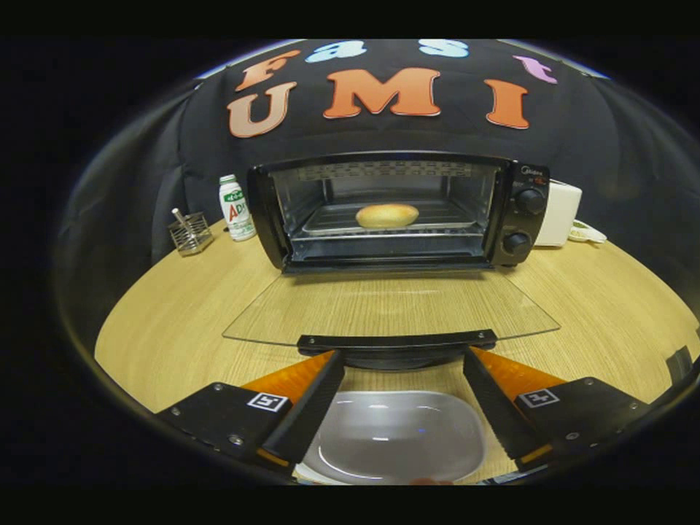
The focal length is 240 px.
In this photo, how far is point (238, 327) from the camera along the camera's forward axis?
0.248 m

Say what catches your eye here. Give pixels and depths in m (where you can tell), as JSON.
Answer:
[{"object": "toaster oven", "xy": [396, 249], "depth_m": 0.301}, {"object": "white plate", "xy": [396, 437], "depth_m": 0.120}, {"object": "glass door", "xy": [389, 306]}, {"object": "desk", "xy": [169, 328]}]

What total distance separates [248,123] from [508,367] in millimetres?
999

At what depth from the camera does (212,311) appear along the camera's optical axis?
28.0 cm

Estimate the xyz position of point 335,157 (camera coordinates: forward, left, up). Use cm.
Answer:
(23.3, 2.1, 13.1)

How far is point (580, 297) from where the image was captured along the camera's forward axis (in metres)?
0.196

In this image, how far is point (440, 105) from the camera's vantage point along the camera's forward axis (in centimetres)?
52.8

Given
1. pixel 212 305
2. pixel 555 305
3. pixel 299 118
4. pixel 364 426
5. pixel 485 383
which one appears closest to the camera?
pixel 485 383

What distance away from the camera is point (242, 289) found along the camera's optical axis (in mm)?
326

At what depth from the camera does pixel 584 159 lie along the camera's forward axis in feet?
1.467

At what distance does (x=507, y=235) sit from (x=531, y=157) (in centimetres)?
63.9

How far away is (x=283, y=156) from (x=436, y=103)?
54.5 cm

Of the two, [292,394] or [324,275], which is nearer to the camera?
[292,394]

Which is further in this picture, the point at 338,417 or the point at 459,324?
the point at 459,324

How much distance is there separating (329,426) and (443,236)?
10.79 inches

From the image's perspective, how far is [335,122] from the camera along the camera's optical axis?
62.8 cm

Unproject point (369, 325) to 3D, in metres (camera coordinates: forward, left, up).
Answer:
(0.232, -0.018, -0.074)

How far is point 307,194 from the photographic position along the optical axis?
14.17 inches
